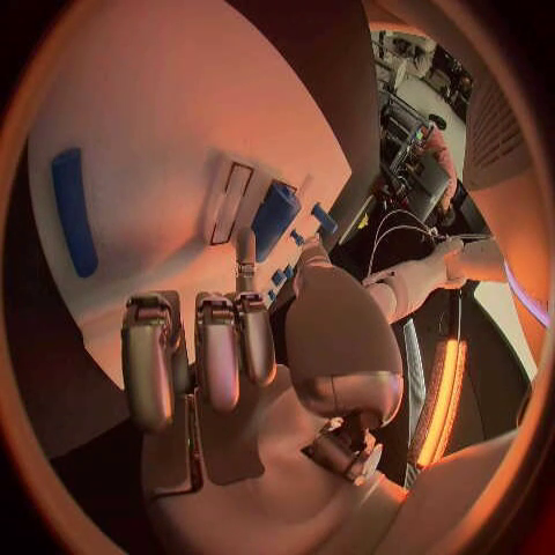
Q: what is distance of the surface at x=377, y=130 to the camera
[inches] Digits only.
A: 8.8
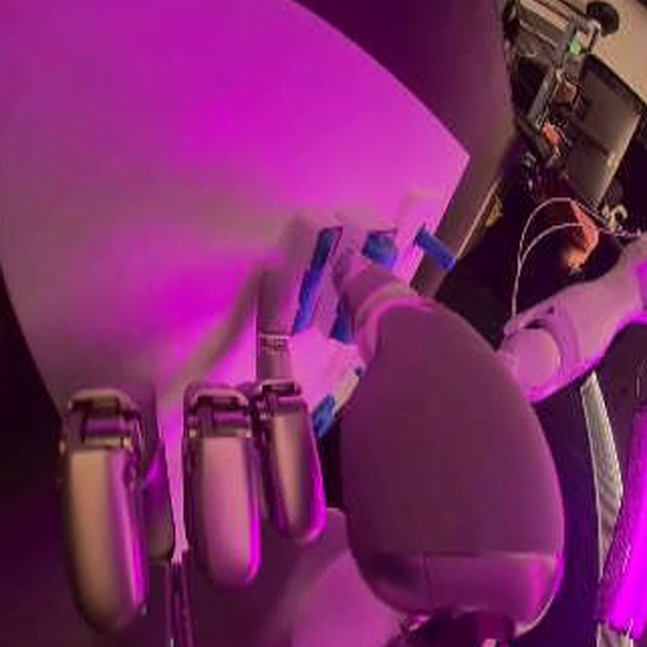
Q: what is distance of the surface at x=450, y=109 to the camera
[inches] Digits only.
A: 7.0
